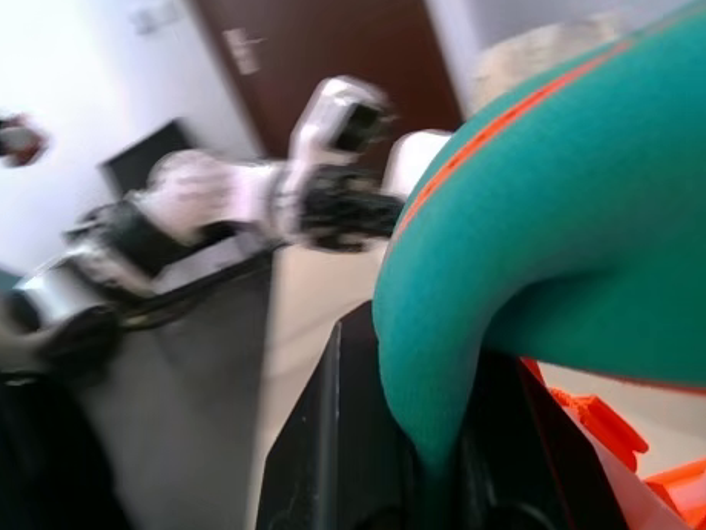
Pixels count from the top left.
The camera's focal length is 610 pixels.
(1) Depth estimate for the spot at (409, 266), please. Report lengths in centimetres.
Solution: 6.3 cm
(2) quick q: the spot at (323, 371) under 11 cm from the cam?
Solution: yes
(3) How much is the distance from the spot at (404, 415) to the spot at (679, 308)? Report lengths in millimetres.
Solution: 30 mm
